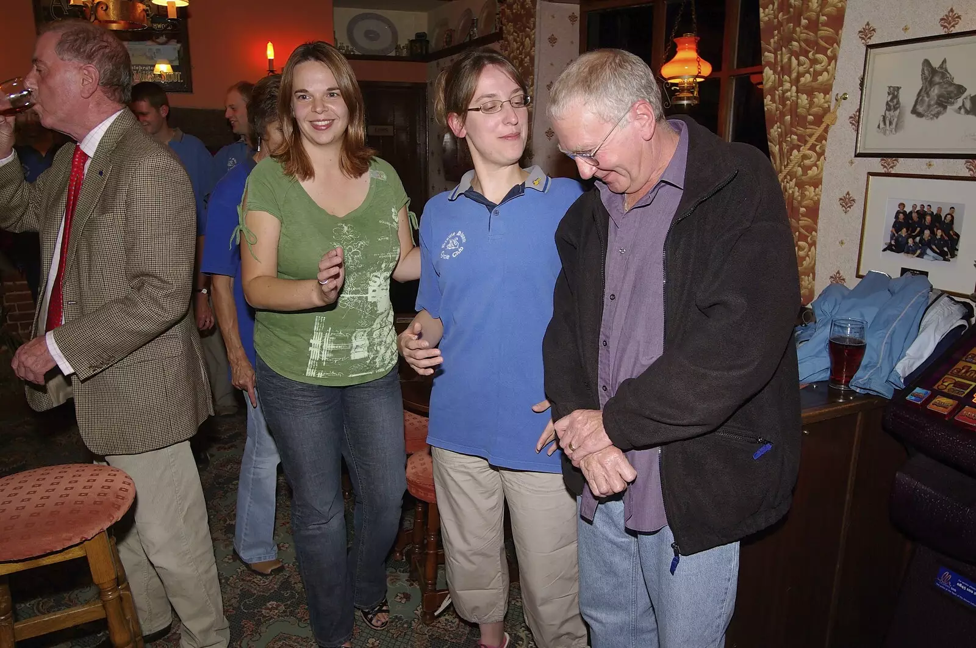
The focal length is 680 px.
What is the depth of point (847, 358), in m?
1.991
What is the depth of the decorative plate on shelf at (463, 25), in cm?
700.0
